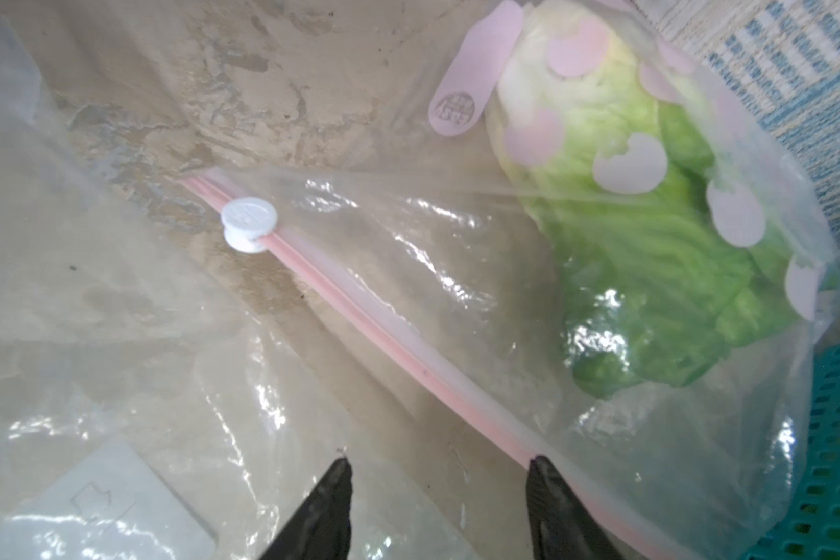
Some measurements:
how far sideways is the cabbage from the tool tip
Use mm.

right by 92

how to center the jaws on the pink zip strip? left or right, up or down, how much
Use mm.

left by 103 / up by 58

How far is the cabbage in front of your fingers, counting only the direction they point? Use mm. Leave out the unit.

62

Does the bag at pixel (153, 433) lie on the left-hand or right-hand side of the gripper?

left

